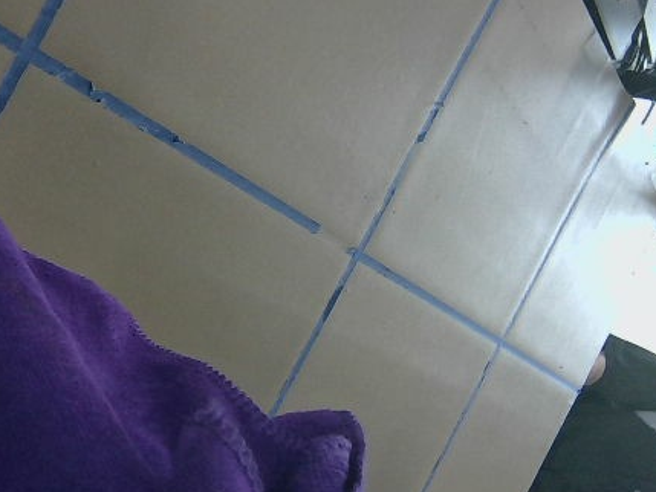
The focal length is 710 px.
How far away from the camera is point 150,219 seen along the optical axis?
528mm

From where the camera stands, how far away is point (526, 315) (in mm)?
1076

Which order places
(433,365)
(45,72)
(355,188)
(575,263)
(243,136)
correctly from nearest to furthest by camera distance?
(45,72)
(243,136)
(355,188)
(433,365)
(575,263)

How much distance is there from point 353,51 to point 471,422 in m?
0.651

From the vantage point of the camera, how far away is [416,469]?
3.282 feet

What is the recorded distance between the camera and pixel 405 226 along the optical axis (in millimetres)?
771

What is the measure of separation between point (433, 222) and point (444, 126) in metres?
0.113

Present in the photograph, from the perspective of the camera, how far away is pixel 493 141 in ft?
2.742

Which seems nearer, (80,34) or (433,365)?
(80,34)

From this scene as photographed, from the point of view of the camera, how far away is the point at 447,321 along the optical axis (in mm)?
913

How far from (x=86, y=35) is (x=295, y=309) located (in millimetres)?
339

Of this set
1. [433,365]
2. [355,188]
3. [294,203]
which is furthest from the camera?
[433,365]

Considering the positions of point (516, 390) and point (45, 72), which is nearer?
point (45, 72)

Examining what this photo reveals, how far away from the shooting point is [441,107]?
740 mm

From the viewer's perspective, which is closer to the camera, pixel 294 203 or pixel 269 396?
pixel 294 203

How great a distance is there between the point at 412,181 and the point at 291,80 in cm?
21.9

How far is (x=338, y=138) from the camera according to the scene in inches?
25.41

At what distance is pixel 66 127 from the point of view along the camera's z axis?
1.491 ft

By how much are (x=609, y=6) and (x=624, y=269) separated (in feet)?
1.653

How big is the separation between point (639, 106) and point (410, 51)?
63.7 cm

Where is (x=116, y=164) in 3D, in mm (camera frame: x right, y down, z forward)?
(-148, -58, 491)

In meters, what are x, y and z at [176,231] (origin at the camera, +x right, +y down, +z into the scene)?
(-0.118, -0.011, 0.550)

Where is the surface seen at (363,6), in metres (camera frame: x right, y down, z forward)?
(0.030, -0.206, 0.608)
